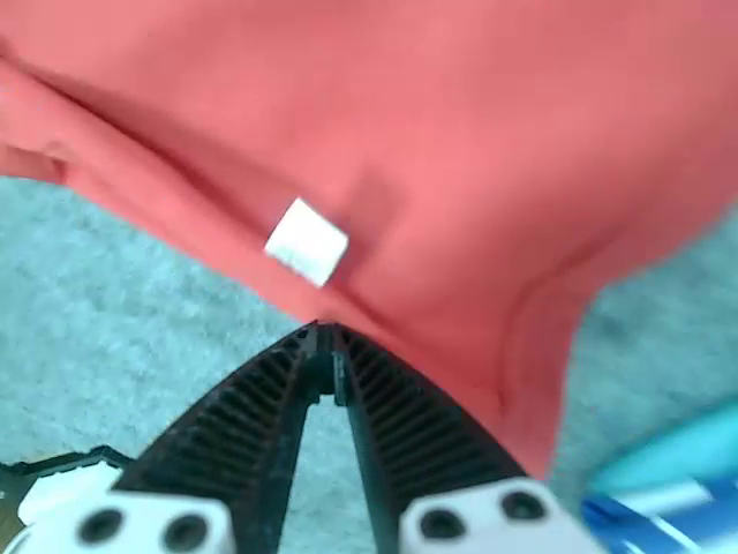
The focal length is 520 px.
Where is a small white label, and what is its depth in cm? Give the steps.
Location: (306, 241)
Edge pixels: (279, 223), (338, 263)
Size in the image = √((338 − 279)² + (263 − 223)²) = 71 px
Physical size ≈ 1.9 cm
Distance = focal length × physical size / size in the image = 520 × 1.9 / 71 = 13.9 cm
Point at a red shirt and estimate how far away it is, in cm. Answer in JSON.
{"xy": [461, 149], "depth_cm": 12.2}
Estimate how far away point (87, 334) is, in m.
0.183
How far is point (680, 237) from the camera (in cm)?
12.5
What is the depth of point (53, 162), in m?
0.140
